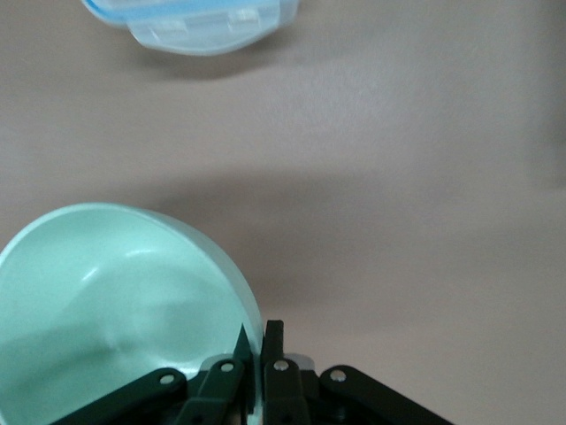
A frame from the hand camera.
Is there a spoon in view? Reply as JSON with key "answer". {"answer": "no"}
For this image, determine the depth of the green bowl seen at <106, 300>. No need to be exact. Its depth is about 19 centimeters.
Relative to pixel <173, 397>, how far back does pixel <510, 181> sit? No need to be exact. It's 15 centimeters farther away.
Is pixel <311, 104> less than 10 centimeters away from where the picture was taken? No.
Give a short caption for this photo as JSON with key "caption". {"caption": "A black gripper at the rim of a pale green bowl, with a clear container nearby"}
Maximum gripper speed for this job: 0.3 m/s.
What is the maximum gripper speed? 0.3 m/s
Estimate how far pixel <24, 156> lies from the green bowl seen at <106, 300> in the physical scene. No need to be exact. Around 16 centimeters.
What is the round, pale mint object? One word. Bowl
